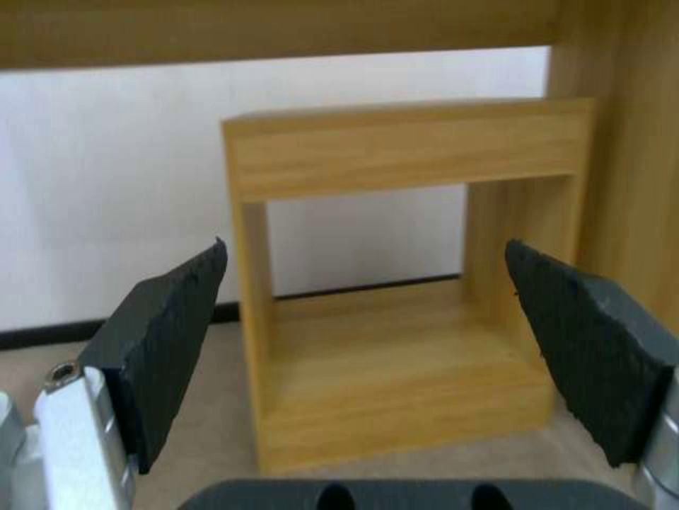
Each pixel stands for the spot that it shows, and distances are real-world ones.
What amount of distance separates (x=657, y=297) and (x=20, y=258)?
56.82 inches

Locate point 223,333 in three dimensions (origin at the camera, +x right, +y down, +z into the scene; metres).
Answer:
(-0.350, 0.181, 1.045)

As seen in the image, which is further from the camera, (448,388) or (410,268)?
(410,268)

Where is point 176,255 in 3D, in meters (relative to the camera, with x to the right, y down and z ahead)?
(-0.473, 0.005, 1.000)

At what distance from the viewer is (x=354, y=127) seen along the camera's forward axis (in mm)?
489

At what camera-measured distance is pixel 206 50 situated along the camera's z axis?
0.65 m

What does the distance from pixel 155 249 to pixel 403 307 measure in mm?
708

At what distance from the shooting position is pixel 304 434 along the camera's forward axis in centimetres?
62.3

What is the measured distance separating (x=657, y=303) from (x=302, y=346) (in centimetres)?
64.3

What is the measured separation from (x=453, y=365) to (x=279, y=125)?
1.623 ft

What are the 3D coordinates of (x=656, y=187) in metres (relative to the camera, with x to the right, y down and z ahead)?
(0.489, -0.076, 0.529)

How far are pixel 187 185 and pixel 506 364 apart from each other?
2.807ft

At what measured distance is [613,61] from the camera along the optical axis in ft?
1.91

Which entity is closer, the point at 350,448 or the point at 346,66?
the point at 350,448

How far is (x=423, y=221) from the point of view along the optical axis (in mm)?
1055

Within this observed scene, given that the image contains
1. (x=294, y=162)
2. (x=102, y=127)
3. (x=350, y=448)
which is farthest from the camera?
(x=102, y=127)

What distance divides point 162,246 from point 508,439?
0.94 m

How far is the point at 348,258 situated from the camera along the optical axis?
3.471 ft

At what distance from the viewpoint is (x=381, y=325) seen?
83.7cm

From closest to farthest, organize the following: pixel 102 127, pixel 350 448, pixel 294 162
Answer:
pixel 294 162, pixel 350 448, pixel 102 127

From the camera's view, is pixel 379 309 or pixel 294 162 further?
pixel 379 309

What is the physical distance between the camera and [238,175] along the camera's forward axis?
48.6 centimetres

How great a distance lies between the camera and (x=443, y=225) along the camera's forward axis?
1.07m
